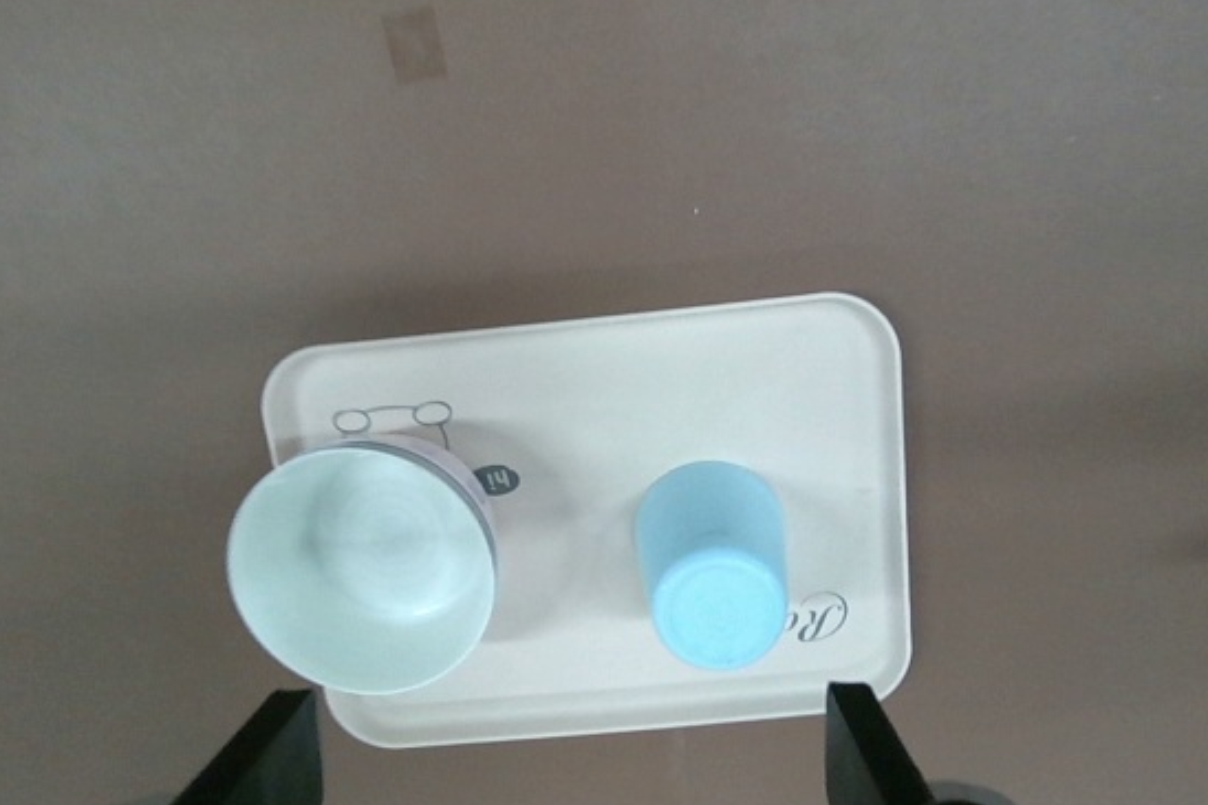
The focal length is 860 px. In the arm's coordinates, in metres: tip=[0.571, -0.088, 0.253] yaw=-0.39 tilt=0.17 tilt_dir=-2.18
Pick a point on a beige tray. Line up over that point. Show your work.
Beige tray: pixel (646, 367)
Spot straight below the gripper: (628, 372)
Error right in the picture ≈ 0.009 m
Error up in the picture ≈ 0.002 m
Picture right, in the arm's axes = (cos(yaw), sin(yaw)) = (cos(-0.39), sin(-0.39)) = (0.925, -0.380)
Picture up, in the arm's axes = (-sin(yaw), cos(yaw)) = (0.380, 0.925)
Move = error right · picture right + error up · picture up = 0.009 · (0.925, -0.380) + 0.002 · (0.380, 0.925) = (0.009, -0.002) m
Goal = tip + move = (0.571, -0.088) + (0.009, -0.002) = (0.580, -0.090) m
Length of the move = √(0.009² + (-0.002)²) = 0.009 m
Lined up to begin with (within 0.02 m)? 0.009 < 0.02, so yes
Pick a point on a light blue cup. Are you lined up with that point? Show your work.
Light blue cup: pixel (715, 563)
Spot straight below the gripper: (628, 372)
Error right in the picture ≈ 0.037 m
Error up in the picture ≈ -0.058 m
Picture right, in the arm's axes = (cos(yaw), sin(yaw)) = (cos(-0.39), sin(-0.39)) = (0.925, -0.380)
Picture up, in the arm's axes = (-sin(yaw), cos(yaw)) = (0.380, 0.925)
Move = error right · picture right + error up · picture up = 0.037 · (0.925, -0.380) + (-0.058) · (0.380, 0.925) = (0.012, -0.068) m
Goal = tip + move = (0.571, -0.088) + (0.012, -0.068) = (0.583, -0.156) m
Length of the move = √(0.012² + (-0.068)²) = 0.069 m
Lined up (within 0.02 m)? 0.069 ≥ 0.02, so no
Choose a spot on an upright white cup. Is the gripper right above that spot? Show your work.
Upright white cup: pixel (362, 567)
Spot straight below the gripper: (628, 372)
Error right in the picture ≈ -0.132 m
Error up in the picture ≈ -0.093 m
Picture right, in the arm's axes = (cos(yaw), sin(yaw)) = (cos(-0.39), sin(-0.39)) = (0.925, -0.380)
Picture up, in the arm's axes = (-sin(yaw), cos(yaw)) = (0.380, 0.925)
Move = error right · picture right + error up · picture up = -0.132 · (0.925, -0.380) + (-0.093) · (0.380, 0.925) = (-0.157, -0.036) m
Goal = tip + move = (0.571, -0.088) + (-0.157, -0.036) = (0.414, -0.124) m
Length of the move = √((-0.157)² + (-0.036)²) = 0.161 m
Lined up (within 0.02 m)? 0.161 ≥ 0.02, so no
